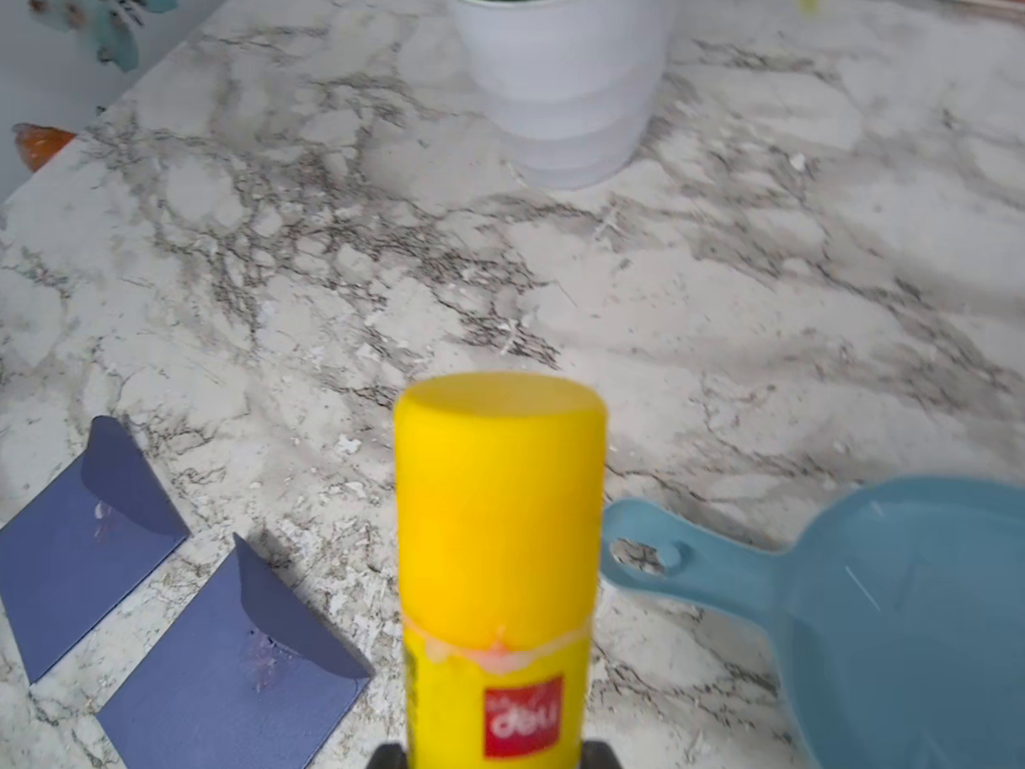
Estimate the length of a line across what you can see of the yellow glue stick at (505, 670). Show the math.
Real span ≈ 2.0 cm
Endpoints: (407, 670), (587, 670)
Span in the image = 587 − 407 = 180 px
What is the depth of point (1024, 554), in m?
0.225
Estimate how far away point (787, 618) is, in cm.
23.1
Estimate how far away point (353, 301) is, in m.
0.373
